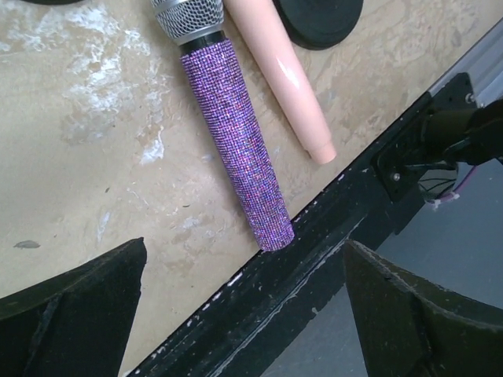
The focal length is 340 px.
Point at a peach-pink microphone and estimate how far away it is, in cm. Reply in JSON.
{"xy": [290, 96], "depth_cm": 30.1}
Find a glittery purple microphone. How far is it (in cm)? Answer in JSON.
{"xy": [191, 19], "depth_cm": 23.0}
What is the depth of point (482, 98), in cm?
48.7
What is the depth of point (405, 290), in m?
0.088
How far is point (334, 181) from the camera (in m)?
0.375
